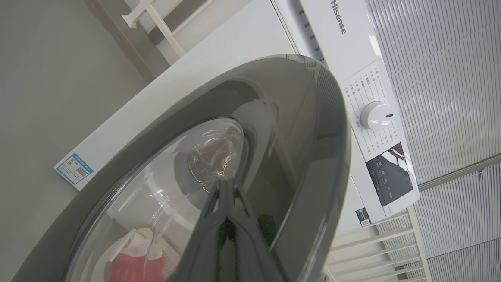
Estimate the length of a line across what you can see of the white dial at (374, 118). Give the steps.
Actual span ≈ 5.5 cm
Endpoints: (372, 129), (380, 101)
Span in the image = √((380 − 372)² + (129 − 101)²) = 29 px
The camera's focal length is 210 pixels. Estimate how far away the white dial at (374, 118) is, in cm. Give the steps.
Depth = focal length × actual span ÷ span in the image = 210 × 5.5 ÷ 29 = 39.8 cm
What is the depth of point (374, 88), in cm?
38.7
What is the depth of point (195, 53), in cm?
37.2
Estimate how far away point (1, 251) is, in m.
0.43
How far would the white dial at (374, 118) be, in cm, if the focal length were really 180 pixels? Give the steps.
Depth = focal length × actual span ÷ span in the image = 180 × 5.5 ÷ 29 = 34.1 cm
